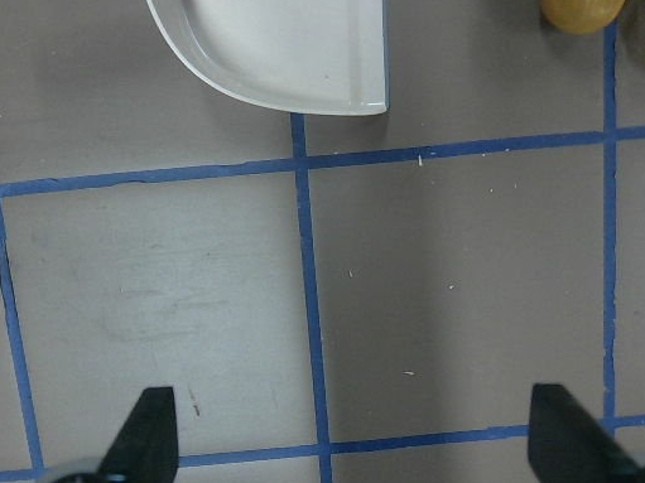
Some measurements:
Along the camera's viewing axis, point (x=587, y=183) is 46.5 cm out.
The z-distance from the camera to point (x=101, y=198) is 45.3 cm.
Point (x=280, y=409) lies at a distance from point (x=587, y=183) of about 30.5 cm.
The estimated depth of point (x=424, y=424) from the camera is 49.4 cm.
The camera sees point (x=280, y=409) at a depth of 48.7 cm.
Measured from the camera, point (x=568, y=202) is 46.7 cm away.
